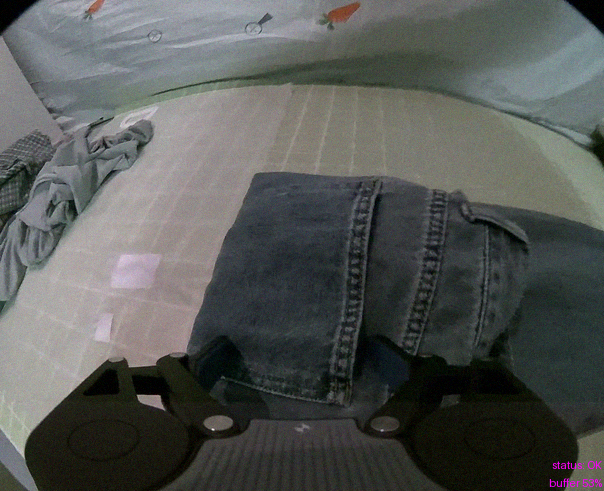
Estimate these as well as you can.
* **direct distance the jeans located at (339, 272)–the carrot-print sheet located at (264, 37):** 45.1 cm
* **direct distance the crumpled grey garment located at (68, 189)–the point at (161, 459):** 42.0 cm
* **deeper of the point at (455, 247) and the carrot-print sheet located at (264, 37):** the carrot-print sheet located at (264, 37)
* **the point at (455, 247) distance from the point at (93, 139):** 68.2 cm
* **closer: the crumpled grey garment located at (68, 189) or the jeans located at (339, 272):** the jeans
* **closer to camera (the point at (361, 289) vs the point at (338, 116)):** the point at (361, 289)
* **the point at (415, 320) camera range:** 14.4 cm
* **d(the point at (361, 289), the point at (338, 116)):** 31.7 cm
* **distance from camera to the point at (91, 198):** 33.0 cm
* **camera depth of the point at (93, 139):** 44.8 cm
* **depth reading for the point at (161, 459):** 4.1 cm
